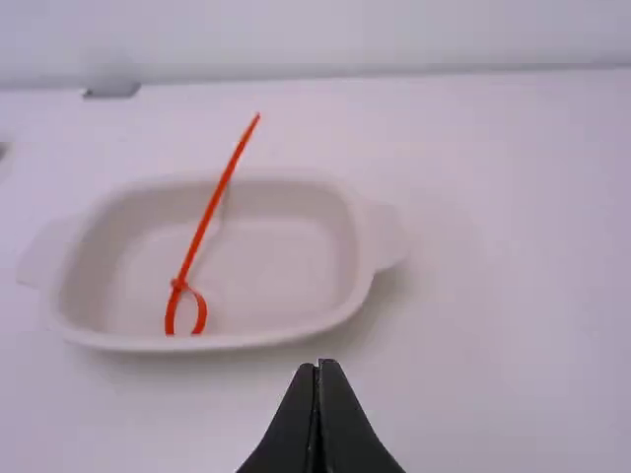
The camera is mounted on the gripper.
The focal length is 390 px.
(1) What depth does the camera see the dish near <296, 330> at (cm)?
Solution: around 20.5 cm
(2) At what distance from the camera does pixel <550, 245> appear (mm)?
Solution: around 292 mm
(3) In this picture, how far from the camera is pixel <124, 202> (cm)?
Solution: around 28.6 cm
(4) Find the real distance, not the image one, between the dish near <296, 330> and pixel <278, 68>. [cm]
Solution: around 40.6 cm
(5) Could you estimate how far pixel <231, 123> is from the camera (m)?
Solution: around 0.424 m
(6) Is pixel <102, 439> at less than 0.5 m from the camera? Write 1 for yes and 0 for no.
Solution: 1
